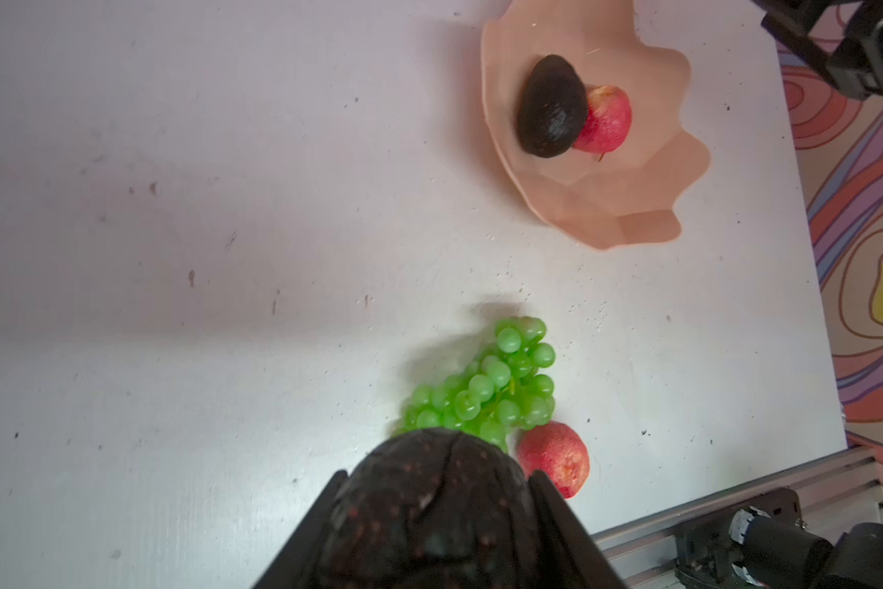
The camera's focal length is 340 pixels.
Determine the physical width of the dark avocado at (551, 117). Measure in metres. 0.061 metres
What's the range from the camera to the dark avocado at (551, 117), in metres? 0.301 metres
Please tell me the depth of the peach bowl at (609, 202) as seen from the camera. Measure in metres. 0.352 metres
